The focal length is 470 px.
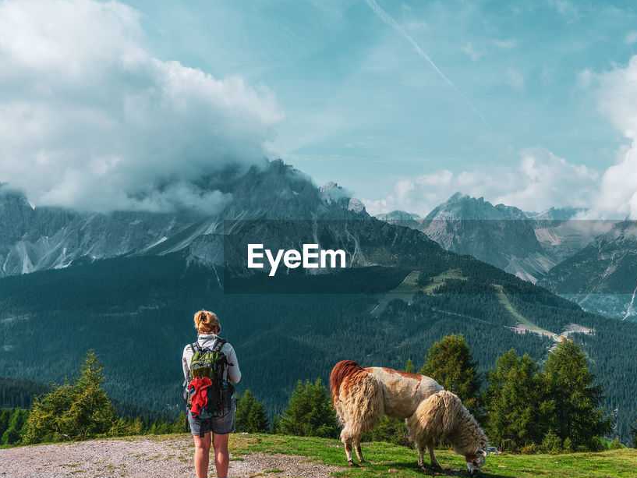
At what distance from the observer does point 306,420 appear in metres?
57.4

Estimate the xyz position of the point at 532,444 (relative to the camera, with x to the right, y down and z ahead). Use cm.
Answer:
(1944, 1874, 3962)

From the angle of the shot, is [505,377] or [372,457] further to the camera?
[505,377]

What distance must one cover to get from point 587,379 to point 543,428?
21.8ft

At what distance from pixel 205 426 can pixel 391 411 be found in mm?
5766

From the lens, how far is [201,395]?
10513mm

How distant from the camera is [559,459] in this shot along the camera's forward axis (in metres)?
18.9

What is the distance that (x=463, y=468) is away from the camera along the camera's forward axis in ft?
47.4

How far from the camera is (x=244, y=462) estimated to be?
15500 millimetres

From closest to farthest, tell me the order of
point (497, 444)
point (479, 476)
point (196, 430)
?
point (196, 430), point (479, 476), point (497, 444)

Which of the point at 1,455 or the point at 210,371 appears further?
the point at 1,455

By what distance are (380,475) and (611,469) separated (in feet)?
32.1

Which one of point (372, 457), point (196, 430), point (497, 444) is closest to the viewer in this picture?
point (196, 430)

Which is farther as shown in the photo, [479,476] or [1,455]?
[1,455]

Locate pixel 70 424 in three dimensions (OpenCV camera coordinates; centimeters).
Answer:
(-2016, 1544, 4072)

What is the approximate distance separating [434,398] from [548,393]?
3693 centimetres

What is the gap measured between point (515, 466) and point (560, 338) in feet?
118

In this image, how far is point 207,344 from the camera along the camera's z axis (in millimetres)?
10790

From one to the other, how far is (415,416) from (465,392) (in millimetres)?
31888

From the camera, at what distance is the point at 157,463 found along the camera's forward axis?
53.8ft

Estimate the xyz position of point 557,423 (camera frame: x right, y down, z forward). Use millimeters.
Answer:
(23660, 18283, 42841)

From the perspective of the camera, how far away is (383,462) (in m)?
14.9

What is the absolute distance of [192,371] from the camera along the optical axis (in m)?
10.6
